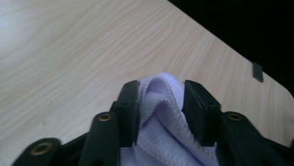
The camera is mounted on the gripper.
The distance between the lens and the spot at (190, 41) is 0.27 m.
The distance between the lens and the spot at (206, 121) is 0.07 m.
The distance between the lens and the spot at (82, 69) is 0.17 m.
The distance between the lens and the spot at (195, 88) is 0.09 m.
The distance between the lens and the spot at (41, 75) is 0.15 m.
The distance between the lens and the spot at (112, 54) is 0.19 m.
